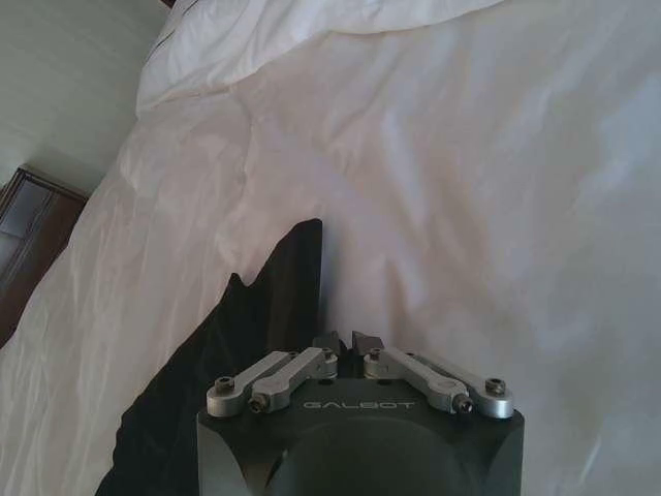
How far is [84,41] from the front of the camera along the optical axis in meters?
2.772

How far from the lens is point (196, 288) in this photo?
0.447m

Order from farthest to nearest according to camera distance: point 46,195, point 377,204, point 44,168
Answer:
1. point 44,168
2. point 46,195
3. point 377,204

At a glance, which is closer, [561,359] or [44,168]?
[561,359]

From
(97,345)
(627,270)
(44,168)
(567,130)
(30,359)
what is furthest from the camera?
(44,168)

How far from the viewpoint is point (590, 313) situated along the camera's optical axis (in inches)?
6.30

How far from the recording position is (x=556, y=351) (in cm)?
16.4

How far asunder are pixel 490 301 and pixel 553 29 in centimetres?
16.0

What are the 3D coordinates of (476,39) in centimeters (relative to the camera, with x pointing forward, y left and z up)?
(27.1, -10.2, 14.3)

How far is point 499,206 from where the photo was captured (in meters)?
0.211

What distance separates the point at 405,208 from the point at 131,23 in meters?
3.420

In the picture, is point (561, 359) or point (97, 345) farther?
point (97, 345)

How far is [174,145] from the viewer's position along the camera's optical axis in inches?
29.13

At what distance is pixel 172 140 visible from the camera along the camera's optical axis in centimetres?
75.9

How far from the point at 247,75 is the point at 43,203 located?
2.457 m

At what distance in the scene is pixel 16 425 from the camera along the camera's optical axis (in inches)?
29.45

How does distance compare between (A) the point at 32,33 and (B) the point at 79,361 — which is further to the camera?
(A) the point at 32,33

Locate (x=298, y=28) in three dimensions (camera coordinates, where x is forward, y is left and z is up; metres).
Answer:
(0.447, 0.030, 0.247)

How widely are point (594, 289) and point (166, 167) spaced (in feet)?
2.267

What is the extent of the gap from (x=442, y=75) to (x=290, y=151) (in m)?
0.149

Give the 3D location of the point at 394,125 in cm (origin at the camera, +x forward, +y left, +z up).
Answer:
(29.6, -5.0, 9.2)

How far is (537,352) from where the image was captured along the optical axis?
0.554ft

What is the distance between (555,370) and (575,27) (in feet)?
0.594
